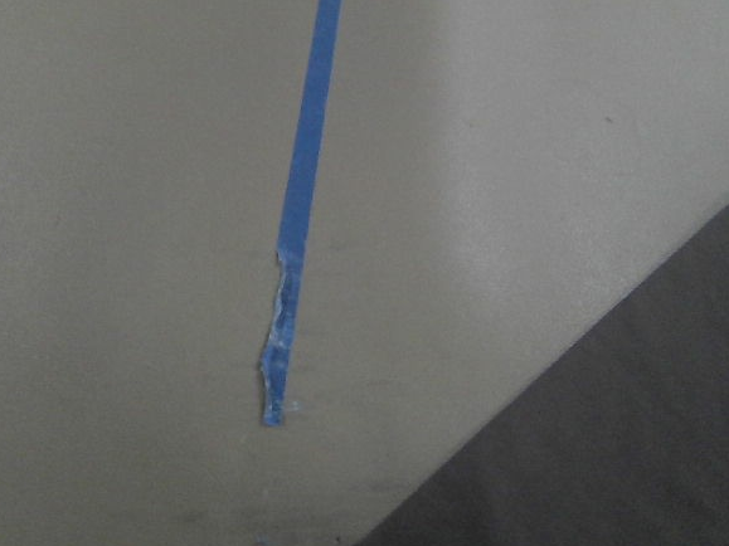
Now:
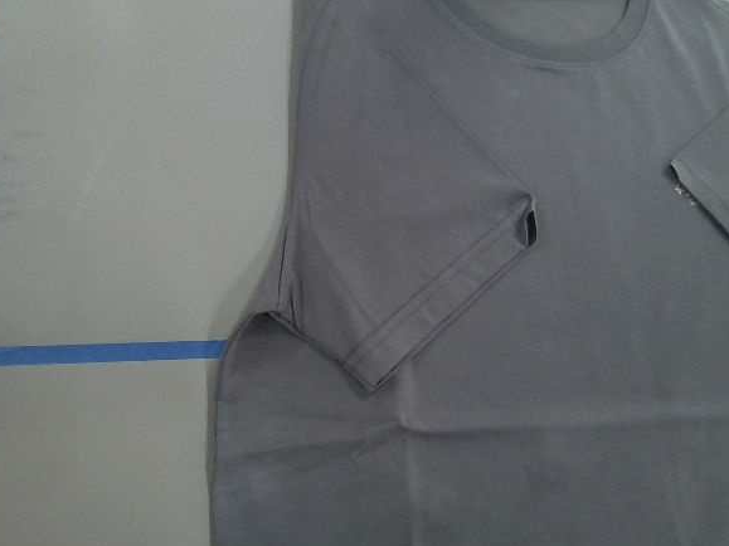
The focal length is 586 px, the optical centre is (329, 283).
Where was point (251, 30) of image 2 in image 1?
out of view
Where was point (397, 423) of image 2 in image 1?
out of view
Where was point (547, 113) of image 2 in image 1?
out of view
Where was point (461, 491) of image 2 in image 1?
out of view
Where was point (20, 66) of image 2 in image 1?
[362, 327]
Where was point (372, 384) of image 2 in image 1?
out of view
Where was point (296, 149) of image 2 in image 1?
out of view
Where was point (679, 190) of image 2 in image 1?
out of view
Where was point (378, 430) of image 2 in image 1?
out of view
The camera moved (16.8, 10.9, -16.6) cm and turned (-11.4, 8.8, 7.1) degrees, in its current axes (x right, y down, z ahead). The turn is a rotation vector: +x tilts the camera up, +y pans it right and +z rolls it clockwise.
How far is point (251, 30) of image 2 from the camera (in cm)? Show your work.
Match in image 1: out of view, so can't triangulate
Depth by eye ≈ 39.1 cm
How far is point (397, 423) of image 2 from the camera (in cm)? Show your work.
Match in image 1: out of view, so can't triangulate
Depth by eye ≈ 33.0 cm
